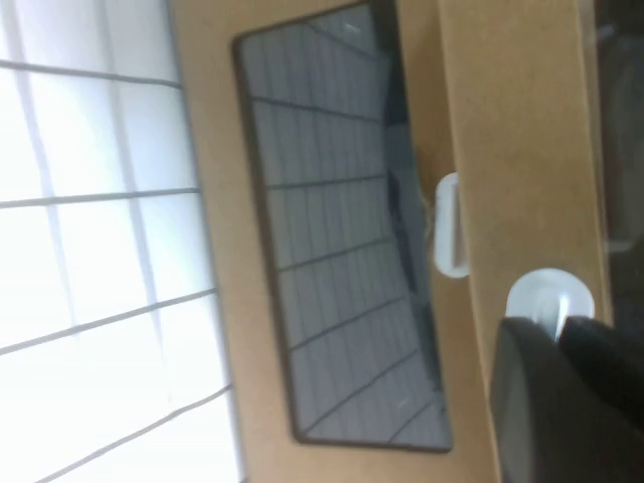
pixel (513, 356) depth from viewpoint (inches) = 3.8
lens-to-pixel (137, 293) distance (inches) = 10.5
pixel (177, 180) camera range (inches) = 11.7
